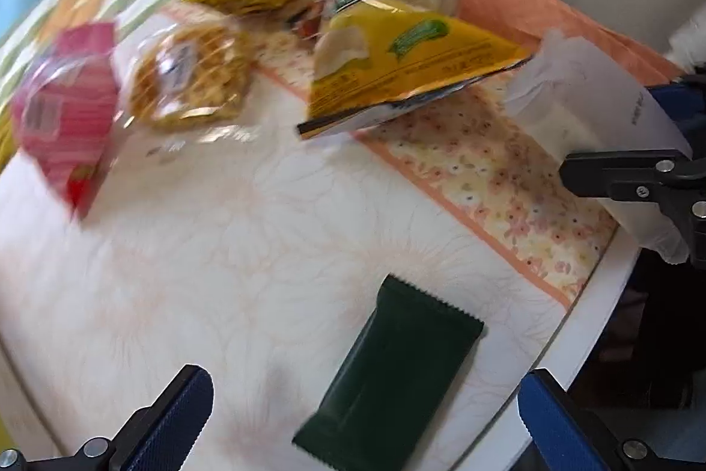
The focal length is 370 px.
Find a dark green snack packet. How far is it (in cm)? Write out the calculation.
Location: (389, 387)
Opposite edges: (343, 361), (434, 412)
Apparent size = sqrt((434 - 343)^2 + (412 - 361)^2) = 104 px
Physical size: about 5.1 cm
Depth = focal length * physical size / apparent size = 370 * 5.1 / 104 = 18.1 cm
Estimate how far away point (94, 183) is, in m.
0.21
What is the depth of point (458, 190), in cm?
21.3
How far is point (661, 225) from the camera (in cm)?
13.7
